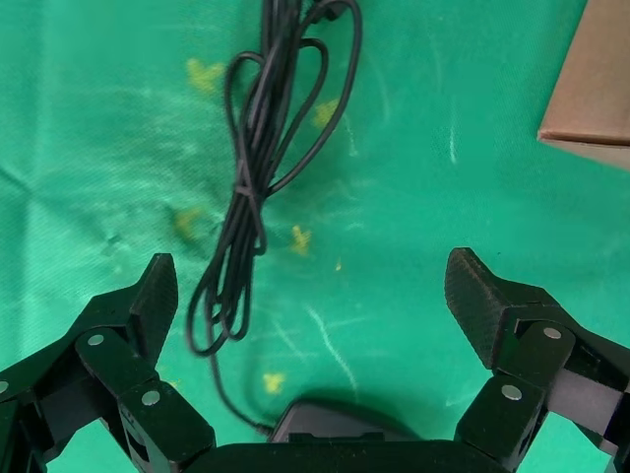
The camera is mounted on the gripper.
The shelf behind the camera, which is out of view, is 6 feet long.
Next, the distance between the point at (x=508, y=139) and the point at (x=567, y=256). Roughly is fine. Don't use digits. Ninety-nine millimetres.
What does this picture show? A robot gripper is open over a green cloth, with a bundled black cable attached to a dark object between its fingers and part of a brown cardboard box at the upper right.
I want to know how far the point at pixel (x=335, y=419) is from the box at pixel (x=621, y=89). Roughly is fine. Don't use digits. Two hundred twelve millimetres.
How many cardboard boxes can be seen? There is one cardboard box in view.
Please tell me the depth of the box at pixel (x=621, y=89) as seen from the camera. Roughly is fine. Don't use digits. Two hundred five millimetres.
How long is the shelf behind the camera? The shelf is 6 feet long.
